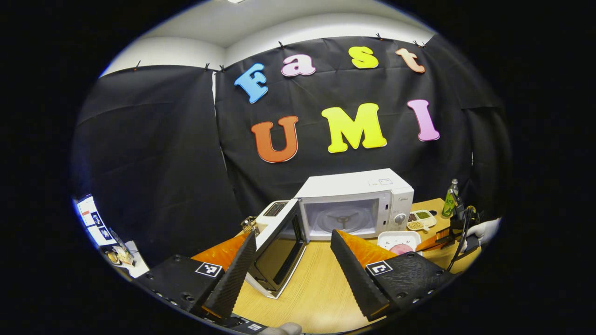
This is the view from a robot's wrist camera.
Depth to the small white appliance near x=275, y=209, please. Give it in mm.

Around 579 mm.

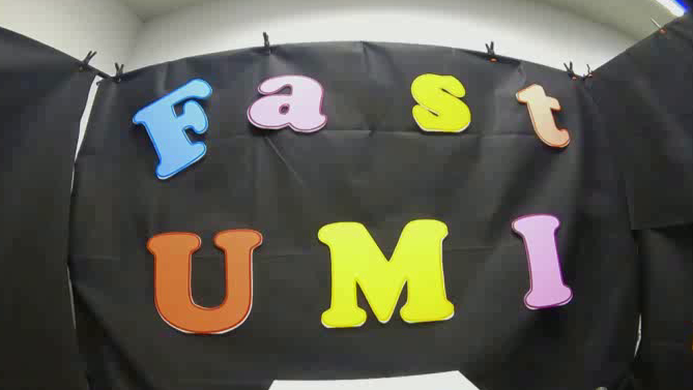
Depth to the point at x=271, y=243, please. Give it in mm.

Around 773 mm.

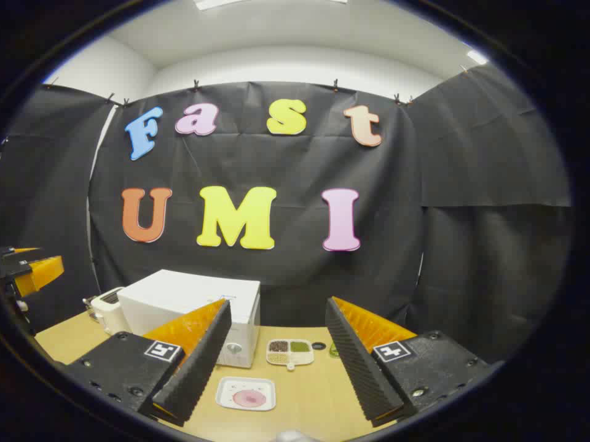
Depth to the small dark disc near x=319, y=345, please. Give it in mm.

Around 590 mm.

